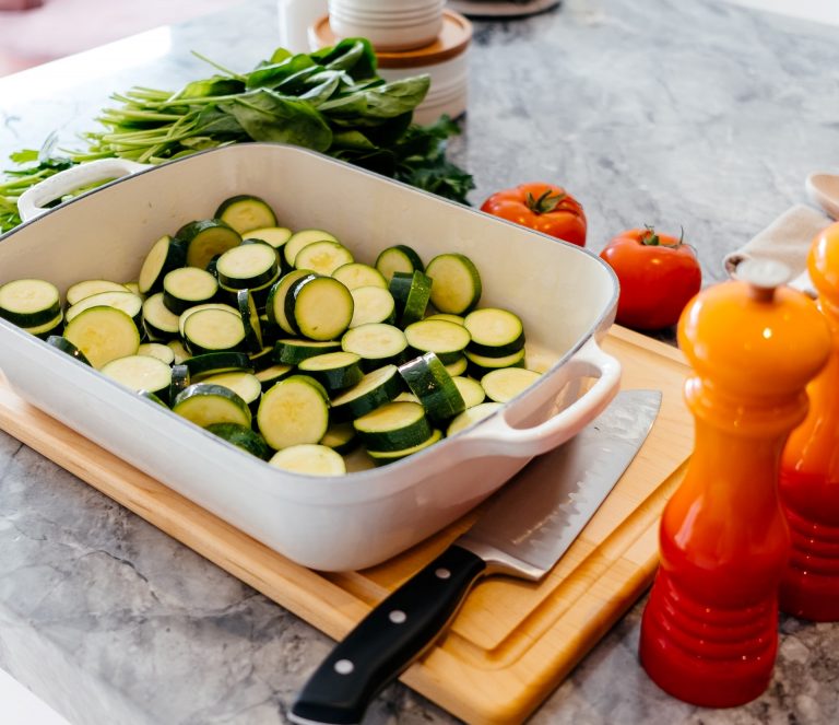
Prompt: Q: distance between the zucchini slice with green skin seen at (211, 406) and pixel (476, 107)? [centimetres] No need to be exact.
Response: 66

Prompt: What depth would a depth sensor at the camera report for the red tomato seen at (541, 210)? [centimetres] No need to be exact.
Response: 120

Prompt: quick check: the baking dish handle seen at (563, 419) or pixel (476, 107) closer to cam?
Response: baking dish handle seen at (563, 419)

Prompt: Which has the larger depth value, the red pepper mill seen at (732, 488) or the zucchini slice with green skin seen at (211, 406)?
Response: zucchini slice with green skin

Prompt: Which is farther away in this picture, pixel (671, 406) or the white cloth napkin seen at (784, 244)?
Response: white cloth napkin seen at (784, 244)

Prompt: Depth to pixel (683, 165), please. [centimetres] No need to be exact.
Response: 136

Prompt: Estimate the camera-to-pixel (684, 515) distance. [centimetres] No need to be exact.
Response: 77

